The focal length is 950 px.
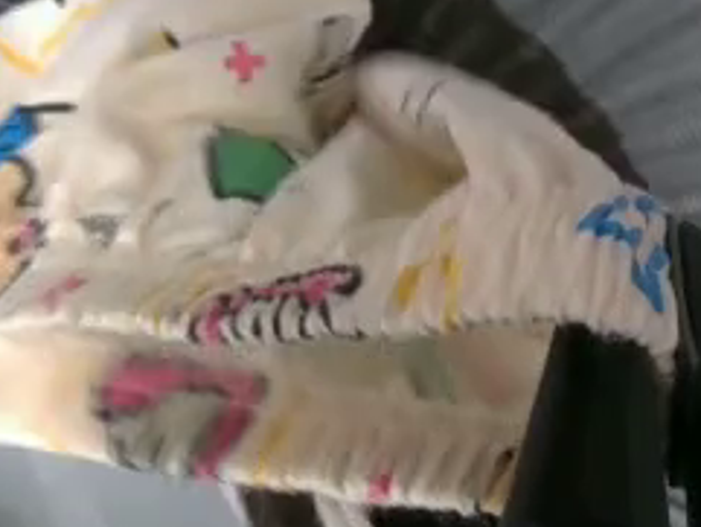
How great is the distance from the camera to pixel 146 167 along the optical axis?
7.17 inches

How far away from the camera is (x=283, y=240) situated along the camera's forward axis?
0.528ft

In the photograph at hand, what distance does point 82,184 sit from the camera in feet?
0.606

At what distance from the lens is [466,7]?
541mm

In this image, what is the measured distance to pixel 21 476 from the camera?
0.644m

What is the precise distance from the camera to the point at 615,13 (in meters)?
0.471

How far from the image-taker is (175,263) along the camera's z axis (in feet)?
0.543

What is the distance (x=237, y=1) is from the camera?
0.197m

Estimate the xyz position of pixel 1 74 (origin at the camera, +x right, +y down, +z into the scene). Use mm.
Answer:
(-67, -37, 207)

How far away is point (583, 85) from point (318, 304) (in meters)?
0.427

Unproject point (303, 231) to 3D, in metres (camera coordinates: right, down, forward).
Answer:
(-0.007, -0.005, 0.161)

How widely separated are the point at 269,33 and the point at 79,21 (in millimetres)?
37

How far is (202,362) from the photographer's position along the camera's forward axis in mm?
151

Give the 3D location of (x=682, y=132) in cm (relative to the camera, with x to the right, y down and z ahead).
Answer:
(18.2, -7.3, 50.0)
